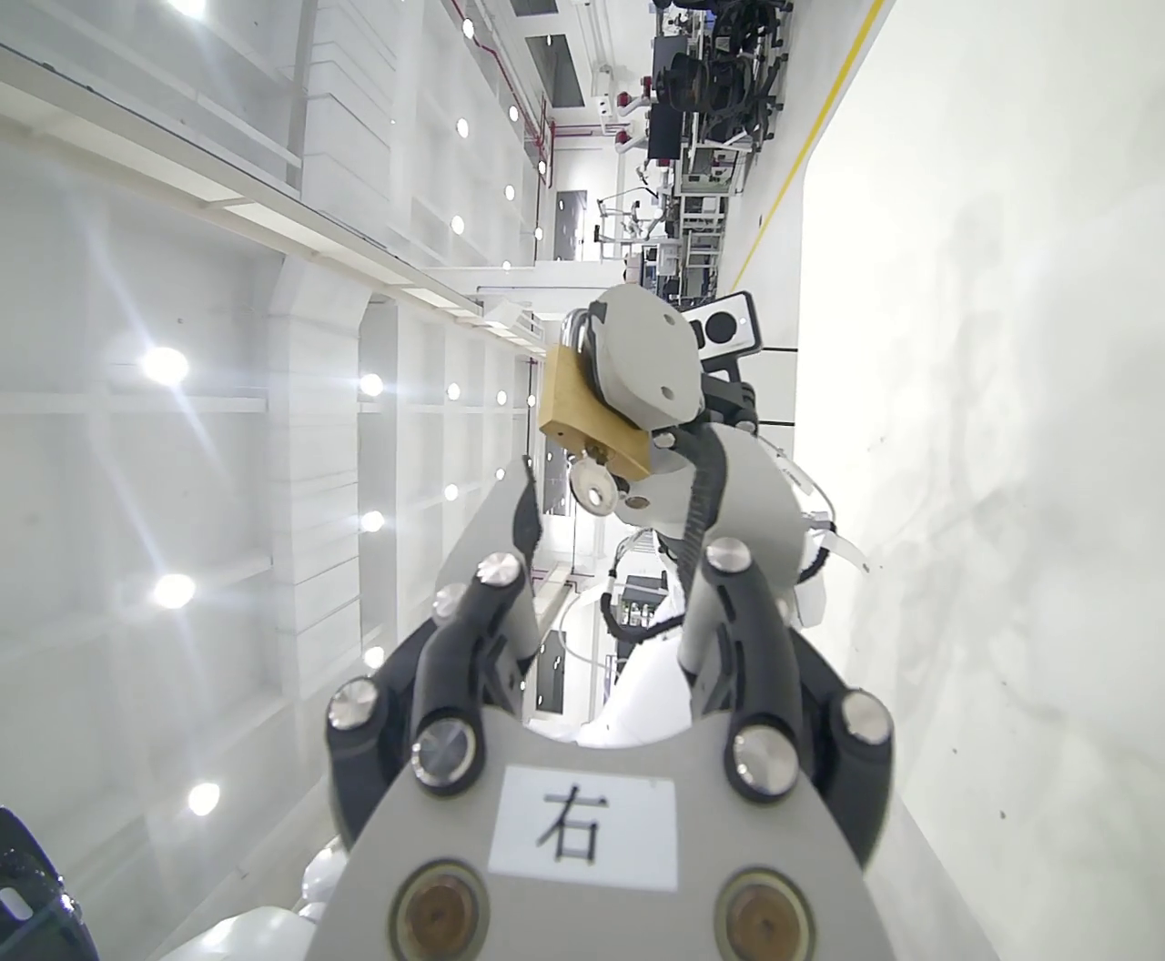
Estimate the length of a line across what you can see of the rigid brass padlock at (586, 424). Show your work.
Physical span ≈ 5.5 cm
Opposite edges: (543, 373), (634, 480)
Span in the image = √((634 - 543)² + (480 - 373)²) = 140 px
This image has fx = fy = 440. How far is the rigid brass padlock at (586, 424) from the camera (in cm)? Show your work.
Distance = focal length · physical span / span in the image = 440 · 5.5 / 140 = 17.3 cm
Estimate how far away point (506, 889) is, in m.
0.051
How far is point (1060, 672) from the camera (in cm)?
19.1
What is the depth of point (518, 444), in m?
7.546
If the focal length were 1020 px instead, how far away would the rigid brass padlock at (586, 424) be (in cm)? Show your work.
Distance = focal length · physical span / span in the image = 1020 · 5.5 / 140 = 40.1 cm
